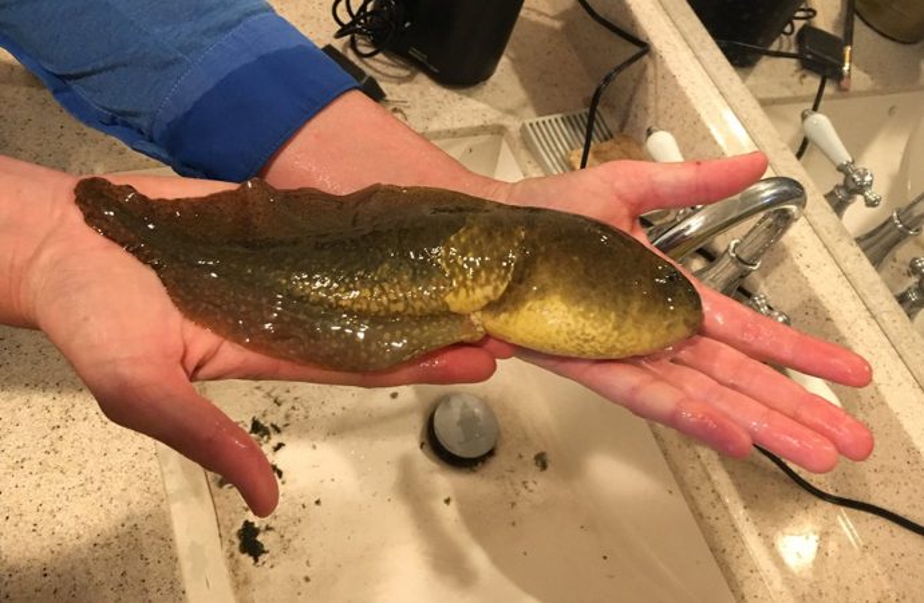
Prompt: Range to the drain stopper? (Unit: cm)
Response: 61.6

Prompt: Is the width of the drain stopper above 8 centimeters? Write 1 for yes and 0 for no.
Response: 0

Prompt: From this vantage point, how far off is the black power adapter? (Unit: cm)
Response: 72.3

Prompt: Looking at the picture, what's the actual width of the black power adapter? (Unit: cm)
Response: 4.9

